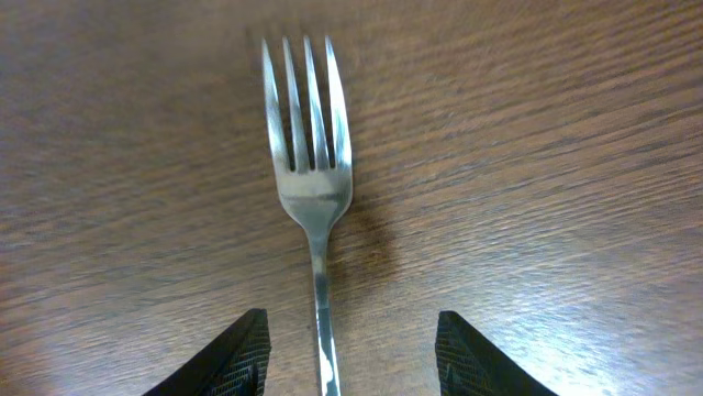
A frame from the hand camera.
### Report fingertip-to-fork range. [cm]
Approximately 4.6cm.

